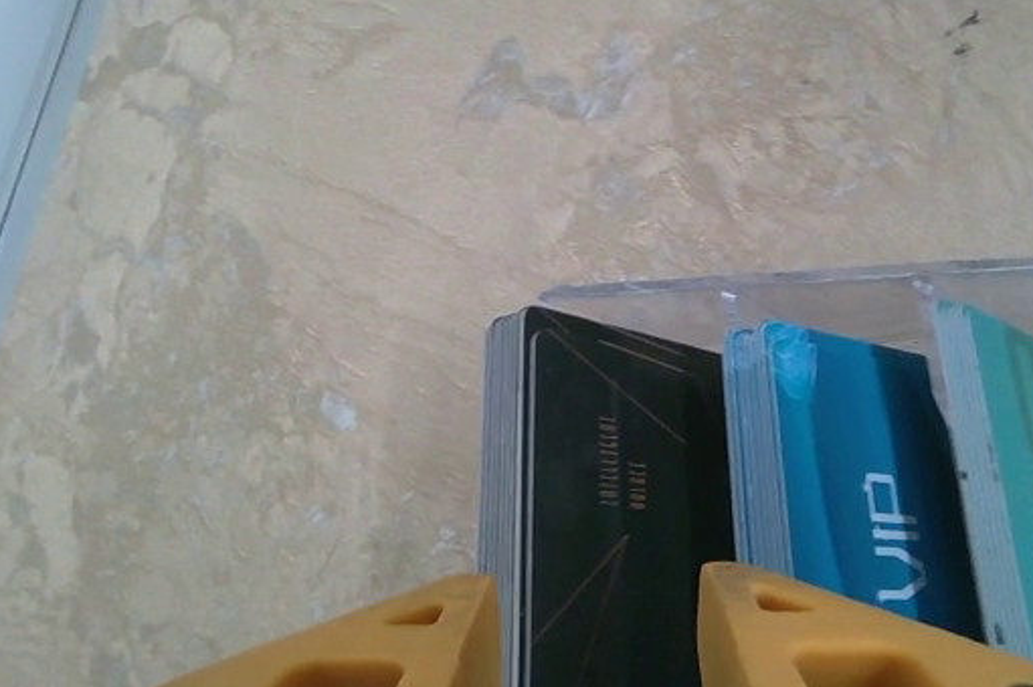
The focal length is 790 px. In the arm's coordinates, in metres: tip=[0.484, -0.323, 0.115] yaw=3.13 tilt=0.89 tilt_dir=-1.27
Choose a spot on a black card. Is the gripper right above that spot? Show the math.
Black card: pixel (627, 489)
Spot straight below the gripper: (666, 606)
Error right in the image: about -0.006 m
Error up in the image: about 0.018 m
Image right, in the arm's axes = (cos(yaw), sin(yaw)) = (cos(3.13), sin(3.13)) = (-1.000, 0.012)
Image up, in the arm's axes = (-sin(yaw), cos(yaw)) = (-0.012, -1.000)
Move = error right * image right + error up * image up = -0.006 * (-1.000, 0.012) + 0.018 * (-0.012, -1.000) = (0.006, -0.018) m
New position = tip + move = (0.484, -0.323) + (0.006, -0.018) = (0.490, -0.341) m
Length of the move = sqrt(0.006^2 + (-0.018)^2) = 0.019 m
Lined up (within 0.02 m)? 0.019 < 0.02, so yes
